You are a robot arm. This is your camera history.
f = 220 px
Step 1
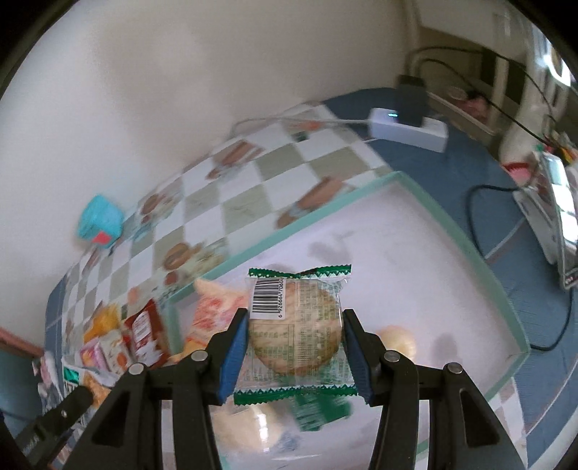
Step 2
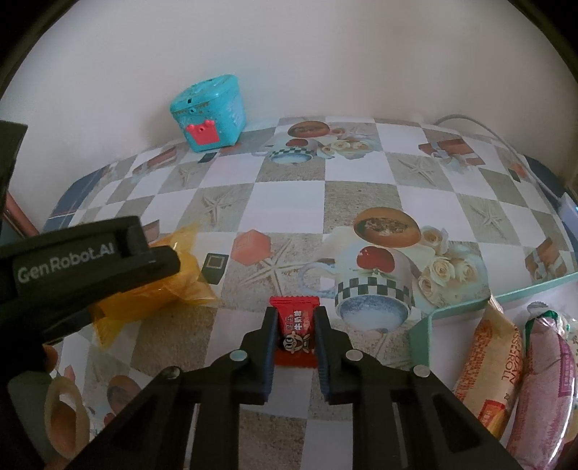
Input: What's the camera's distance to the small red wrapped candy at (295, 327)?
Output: About 10.8cm.
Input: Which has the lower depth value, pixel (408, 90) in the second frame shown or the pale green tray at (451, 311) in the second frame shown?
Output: The pale green tray at (451, 311) in the second frame shown.
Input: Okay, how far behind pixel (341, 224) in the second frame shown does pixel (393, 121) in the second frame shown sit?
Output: About 8.0cm.
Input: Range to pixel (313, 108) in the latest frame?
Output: About 26.5cm.
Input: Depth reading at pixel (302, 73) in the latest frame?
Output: About 22.3cm.
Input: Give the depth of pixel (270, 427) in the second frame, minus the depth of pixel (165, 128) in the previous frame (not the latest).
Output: -20.5cm.
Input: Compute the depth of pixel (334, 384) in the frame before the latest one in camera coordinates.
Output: About 10.2cm.
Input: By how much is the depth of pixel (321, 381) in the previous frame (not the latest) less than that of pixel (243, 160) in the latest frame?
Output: 13.0cm.
